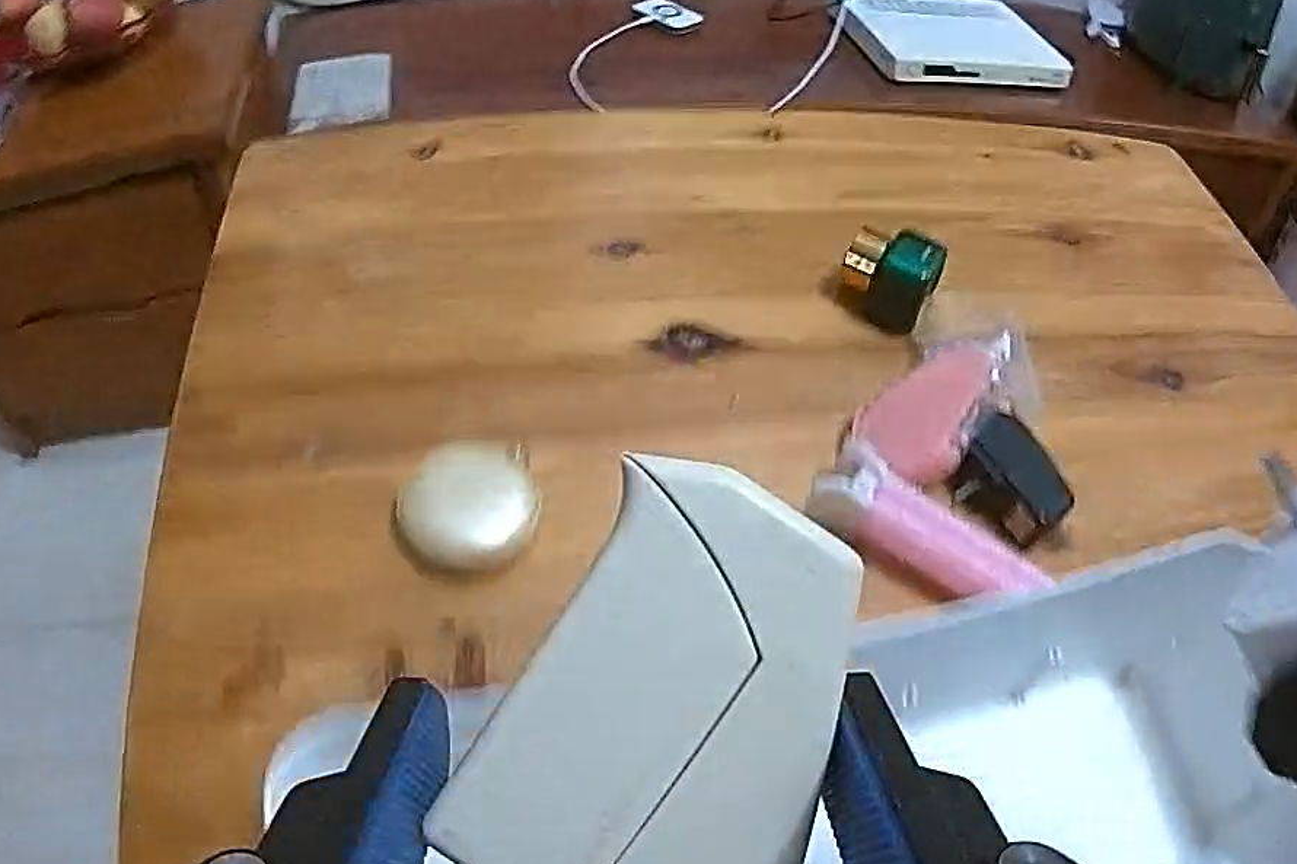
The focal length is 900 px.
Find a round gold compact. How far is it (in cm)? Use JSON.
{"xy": [467, 509], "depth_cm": 32.4}
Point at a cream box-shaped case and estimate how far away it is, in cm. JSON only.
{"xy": [653, 720], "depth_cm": 10.2}
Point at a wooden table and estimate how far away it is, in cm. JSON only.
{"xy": [624, 225], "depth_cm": 45.0}
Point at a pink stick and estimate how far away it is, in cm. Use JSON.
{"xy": [930, 545], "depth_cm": 32.4}
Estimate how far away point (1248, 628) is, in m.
0.113
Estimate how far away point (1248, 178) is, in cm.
127.6
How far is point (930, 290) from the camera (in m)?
0.398
